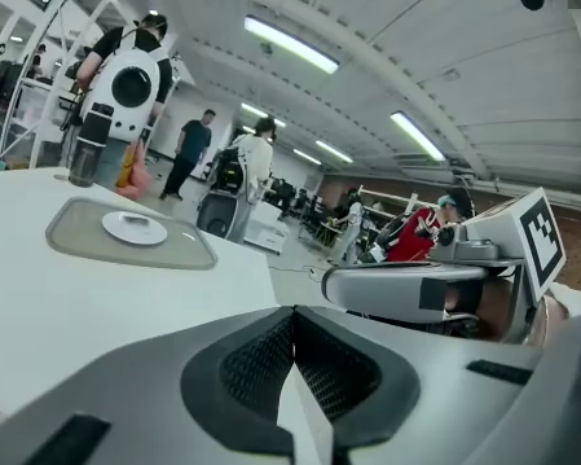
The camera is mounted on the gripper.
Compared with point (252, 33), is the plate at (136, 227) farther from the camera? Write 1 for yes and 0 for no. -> 0
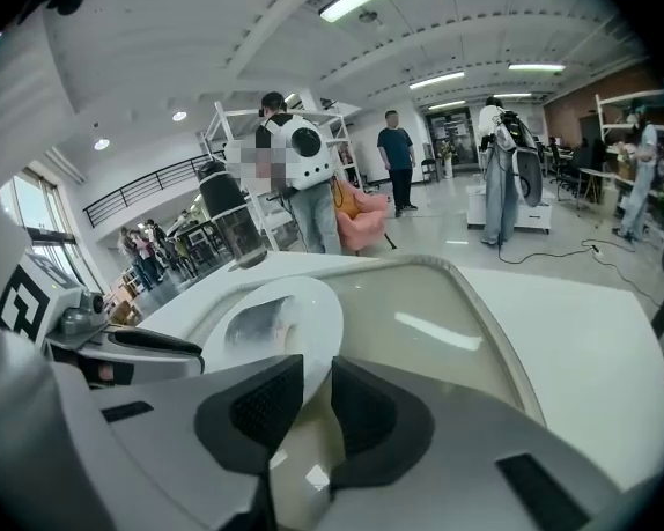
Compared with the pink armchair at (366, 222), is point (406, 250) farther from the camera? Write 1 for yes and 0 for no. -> 1
